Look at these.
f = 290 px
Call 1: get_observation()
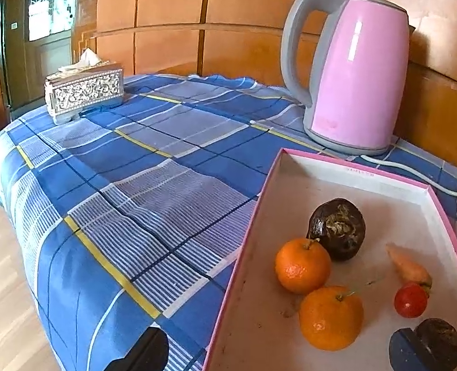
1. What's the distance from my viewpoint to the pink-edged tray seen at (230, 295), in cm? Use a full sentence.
The range from the camera to the pink-edged tray seen at (230, 295) is 15.9 centimeters.
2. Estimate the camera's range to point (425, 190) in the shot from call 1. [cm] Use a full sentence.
Looking through the camera, point (425, 190) in the shot from call 1 is about 27.9 centimeters away.
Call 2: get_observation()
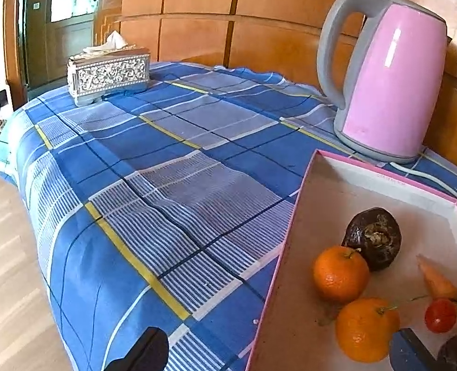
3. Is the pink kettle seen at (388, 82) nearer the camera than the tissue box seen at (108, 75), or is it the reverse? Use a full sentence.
Of the pink kettle seen at (388, 82) and the tissue box seen at (108, 75), the camera is closer to the pink kettle.
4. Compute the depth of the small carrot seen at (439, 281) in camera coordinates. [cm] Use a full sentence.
The small carrot seen at (439, 281) is at a depth of 17.4 centimeters.
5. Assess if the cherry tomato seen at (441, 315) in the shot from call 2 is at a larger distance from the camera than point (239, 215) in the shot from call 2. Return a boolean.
false
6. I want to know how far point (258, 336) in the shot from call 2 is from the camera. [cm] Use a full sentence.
The z-distance from the camera to point (258, 336) in the shot from call 2 is 13.0 centimeters.
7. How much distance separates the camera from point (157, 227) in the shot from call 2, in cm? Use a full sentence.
Point (157, 227) in the shot from call 2 has a depth from the camera of 23.4 centimeters.
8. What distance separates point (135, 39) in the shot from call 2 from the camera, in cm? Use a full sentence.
Measured from the camera, point (135, 39) in the shot from call 2 is 110.0 centimeters away.
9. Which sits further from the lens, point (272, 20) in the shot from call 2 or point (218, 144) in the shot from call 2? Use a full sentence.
For point (218, 144) in the shot from call 2 versus point (272, 20) in the shot from call 2, the deeper object is point (272, 20) in the shot from call 2.
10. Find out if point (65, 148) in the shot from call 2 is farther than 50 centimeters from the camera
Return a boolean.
false
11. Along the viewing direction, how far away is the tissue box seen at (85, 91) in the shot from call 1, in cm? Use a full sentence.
The tissue box seen at (85, 91) in the shot from call 1 appears at a camera distance of 52.6 centimeters.
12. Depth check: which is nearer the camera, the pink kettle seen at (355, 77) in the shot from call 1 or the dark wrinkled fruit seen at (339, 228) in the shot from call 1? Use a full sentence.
In the depth comparison of the pink kettle seen at (355, 77) in the shot from call 1 and the dark wrinkled fruit seen at (339, 228) in the shot from call 1, the closer one is the dark wrinkled fruit.
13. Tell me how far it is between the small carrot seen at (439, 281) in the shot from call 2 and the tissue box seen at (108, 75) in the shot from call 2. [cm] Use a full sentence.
The distance separating the small carrot seen at (439, 281) in the shot from call 2 and the tissue box seen at (108, 75) in the shot from call 2 is roughly 62.1 centimeters.
